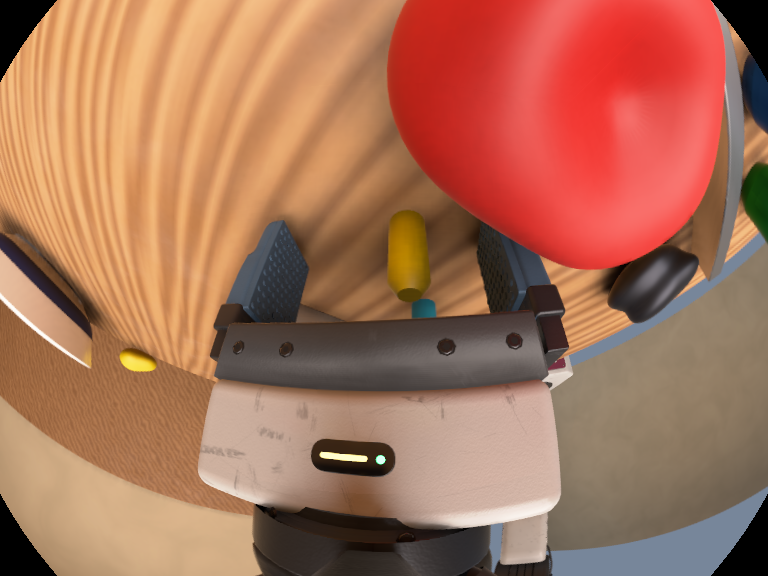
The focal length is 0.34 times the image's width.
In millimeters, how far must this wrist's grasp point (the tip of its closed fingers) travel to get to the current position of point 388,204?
16

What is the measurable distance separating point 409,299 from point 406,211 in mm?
44

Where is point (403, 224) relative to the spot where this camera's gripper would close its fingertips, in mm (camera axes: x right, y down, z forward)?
(8, -3, -12)

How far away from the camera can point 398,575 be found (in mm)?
14

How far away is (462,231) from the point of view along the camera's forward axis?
5.19 inches

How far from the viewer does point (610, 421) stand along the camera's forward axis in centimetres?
192.3

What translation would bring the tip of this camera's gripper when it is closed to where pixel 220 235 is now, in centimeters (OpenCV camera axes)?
(-10.0, -0.6, 0.8)

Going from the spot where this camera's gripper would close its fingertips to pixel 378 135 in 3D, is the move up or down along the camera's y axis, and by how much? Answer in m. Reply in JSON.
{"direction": "up", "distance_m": 0.035}

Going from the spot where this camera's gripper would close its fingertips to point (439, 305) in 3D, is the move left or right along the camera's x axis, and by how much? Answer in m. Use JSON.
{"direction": "right", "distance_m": 0.040}

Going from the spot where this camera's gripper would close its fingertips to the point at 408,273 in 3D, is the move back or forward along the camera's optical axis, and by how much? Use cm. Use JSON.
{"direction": "back", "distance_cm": 2.9}

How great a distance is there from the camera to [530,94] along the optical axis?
0.075 feet

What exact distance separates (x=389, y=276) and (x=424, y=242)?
0.93 inches

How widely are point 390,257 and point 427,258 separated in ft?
0.051

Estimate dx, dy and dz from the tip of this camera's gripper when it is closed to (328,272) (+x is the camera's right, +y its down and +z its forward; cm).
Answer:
(-3.6, 1.6, 3.5)

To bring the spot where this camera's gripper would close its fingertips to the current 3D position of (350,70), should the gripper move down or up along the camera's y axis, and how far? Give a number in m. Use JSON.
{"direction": "up", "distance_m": 0.051}

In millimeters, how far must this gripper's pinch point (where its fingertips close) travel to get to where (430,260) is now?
36

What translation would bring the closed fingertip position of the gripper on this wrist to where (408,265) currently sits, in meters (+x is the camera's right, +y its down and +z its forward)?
(0.009, 0.017, -0.027)

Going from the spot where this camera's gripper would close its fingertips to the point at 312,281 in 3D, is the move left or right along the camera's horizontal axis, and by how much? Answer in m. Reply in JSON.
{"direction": "left", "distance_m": 0.048}

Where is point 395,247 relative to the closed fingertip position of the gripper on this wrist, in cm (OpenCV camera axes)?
(0.4, 0.9, -1.8)

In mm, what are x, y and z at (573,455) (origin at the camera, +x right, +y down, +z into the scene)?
(2264, 2001, 2101)
